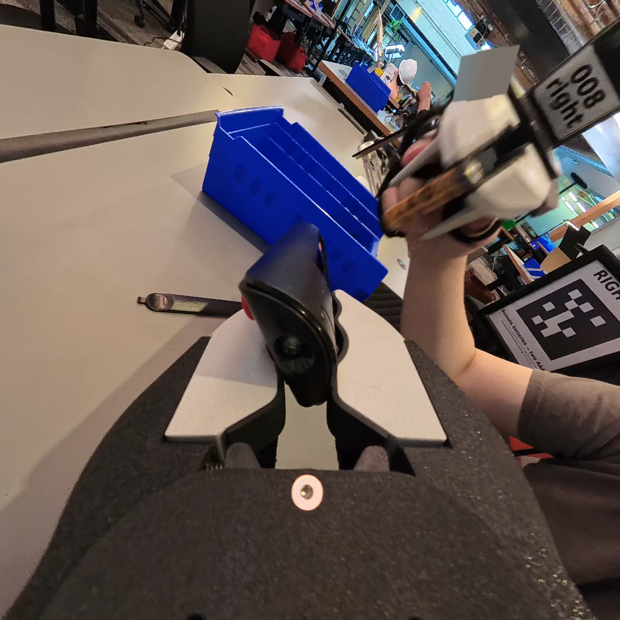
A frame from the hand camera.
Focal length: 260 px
Query: What's the range from the camera to the point at (571, 78)?
A. 26 cm B. 16 cm
Result: B.
Query: Could you work out the distance between the point at (123, 38) and the point at (462, 437)?
A. 292 cm B. 431 cm
Result: A.
Query: I want to know how far the point at (123, 38) is from the camera.
A. 181 cm B. 113 cm
Result: A.
Query: What depth does the camera see the point at (600, 214) at?
A. 469 cm B. 90 cm C. 156 cm D. 270 cm
Result: A.
Query: How far from the point at (571, 78) is the point at (600, 214)?
A. 699 cm B. 335 cm
Result: A.
Query: In this picture, how far from the camera is the point at (573, 8)?
A. 1299 cm B. 686 cm C. 362 cm
Result: C.
Query: Do you think the point at (266, 358) or the point at (168, 47) is closer to the camera?
A. the point at (168, 47) B. the point at (266, 358)
Result: B.
